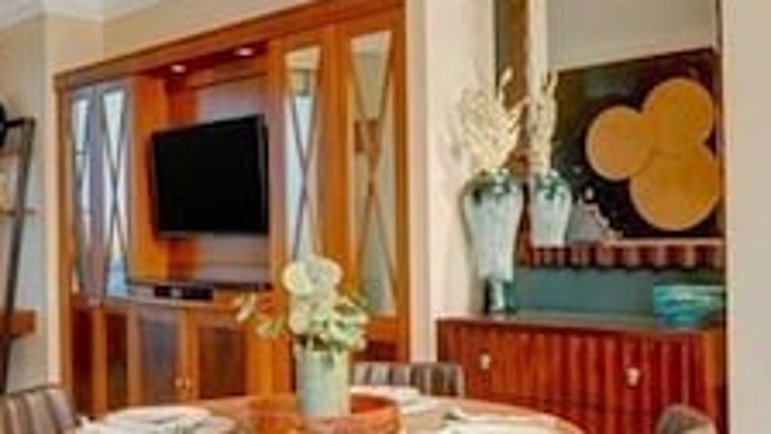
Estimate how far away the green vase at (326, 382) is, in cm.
240.8
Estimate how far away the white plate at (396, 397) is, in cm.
280.4
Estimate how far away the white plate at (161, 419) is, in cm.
259.4
